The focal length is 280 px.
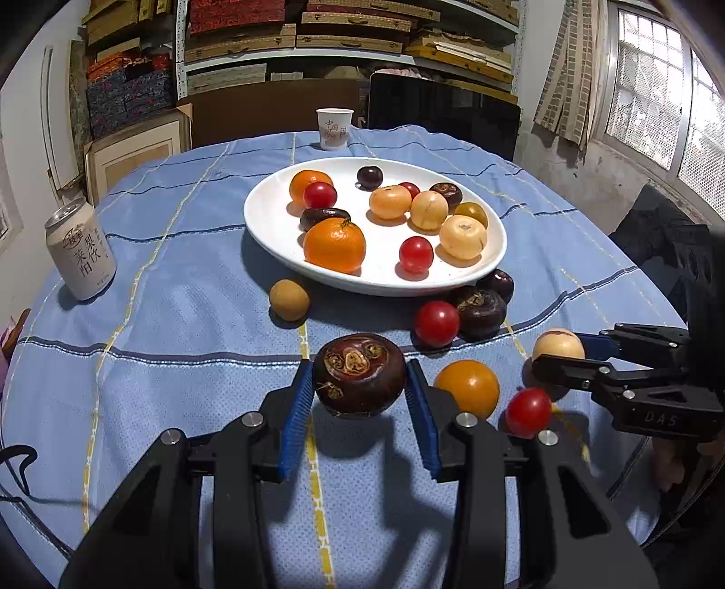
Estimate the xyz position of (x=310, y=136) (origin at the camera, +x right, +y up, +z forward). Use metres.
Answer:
(-0.112, 0.380, 0.566)

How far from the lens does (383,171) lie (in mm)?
345

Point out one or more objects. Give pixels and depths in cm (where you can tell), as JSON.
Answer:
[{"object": "small red tomato", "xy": [528, 411], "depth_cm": 12.3}, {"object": "white plate", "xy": [272, 213], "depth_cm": 26.4}, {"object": "small tan fruit", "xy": [289, 300], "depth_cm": 17.7}, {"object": "drink can", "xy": [82, 252]}, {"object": "dark brown mangosteen-like fruit", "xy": [359, 374], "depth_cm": 10.7}, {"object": "paper cup", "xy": [334, 128], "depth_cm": 46.1}]

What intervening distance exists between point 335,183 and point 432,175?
0.128m

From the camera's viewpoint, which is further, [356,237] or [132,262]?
[132,262]

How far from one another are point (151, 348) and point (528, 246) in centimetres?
38.5

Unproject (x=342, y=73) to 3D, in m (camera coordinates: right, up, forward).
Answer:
(-0.079, 1.143, 1.074)

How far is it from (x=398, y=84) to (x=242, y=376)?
1421 mm

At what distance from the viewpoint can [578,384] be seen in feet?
0.381

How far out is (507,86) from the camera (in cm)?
118.9

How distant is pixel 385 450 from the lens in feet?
0.430

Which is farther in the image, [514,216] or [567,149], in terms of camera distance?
[567,149]

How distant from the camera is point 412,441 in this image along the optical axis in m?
0.135

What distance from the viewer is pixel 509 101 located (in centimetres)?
120.8

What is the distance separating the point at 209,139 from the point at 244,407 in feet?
4.475

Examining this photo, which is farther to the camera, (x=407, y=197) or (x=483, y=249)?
(x=407, y=197)

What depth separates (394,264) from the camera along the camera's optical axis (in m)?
0.232

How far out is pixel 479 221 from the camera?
250mm
